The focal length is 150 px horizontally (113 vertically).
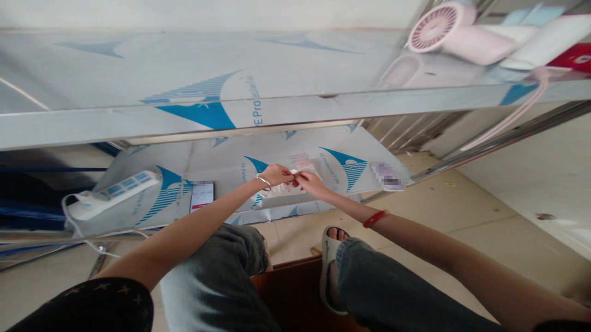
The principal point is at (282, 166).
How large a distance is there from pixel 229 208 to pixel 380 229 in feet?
0.913

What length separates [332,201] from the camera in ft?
1.065

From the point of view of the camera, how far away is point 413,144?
136.1 centimetres

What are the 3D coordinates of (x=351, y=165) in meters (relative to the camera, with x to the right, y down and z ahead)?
(0.292, -0.008, 0.621)

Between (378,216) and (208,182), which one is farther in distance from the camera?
(208,182)

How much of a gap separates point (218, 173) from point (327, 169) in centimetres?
43.9

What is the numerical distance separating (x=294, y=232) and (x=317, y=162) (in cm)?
60.9

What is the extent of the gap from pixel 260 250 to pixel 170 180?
0.471 m

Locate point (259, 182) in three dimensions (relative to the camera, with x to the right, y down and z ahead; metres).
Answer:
(-0.050, 0.046, 0.324)

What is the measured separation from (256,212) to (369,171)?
672 millimetres

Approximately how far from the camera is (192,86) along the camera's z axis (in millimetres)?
131

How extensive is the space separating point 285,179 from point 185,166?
1.547 ft

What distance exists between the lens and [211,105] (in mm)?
115

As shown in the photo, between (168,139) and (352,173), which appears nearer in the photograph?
(352,173)

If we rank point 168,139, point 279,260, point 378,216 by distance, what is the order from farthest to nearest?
point 279,260 → point 168,139 → point 378,216

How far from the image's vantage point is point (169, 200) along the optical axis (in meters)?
0.507

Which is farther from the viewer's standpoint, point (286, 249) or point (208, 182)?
point (286, 249)

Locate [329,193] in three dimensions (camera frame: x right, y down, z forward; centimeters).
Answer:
(10.7, 8.0, 33.3)

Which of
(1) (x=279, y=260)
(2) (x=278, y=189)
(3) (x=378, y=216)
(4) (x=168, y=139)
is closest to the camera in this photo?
(3) (x=378, y=216)

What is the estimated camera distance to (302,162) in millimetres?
605

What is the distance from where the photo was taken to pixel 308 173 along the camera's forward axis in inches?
15.63

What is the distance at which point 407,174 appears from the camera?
585mm

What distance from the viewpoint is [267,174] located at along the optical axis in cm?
34.8
